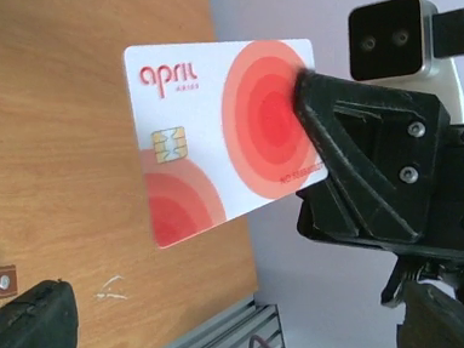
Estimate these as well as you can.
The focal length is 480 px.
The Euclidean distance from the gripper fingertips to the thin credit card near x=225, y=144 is 5.6 centimetres.
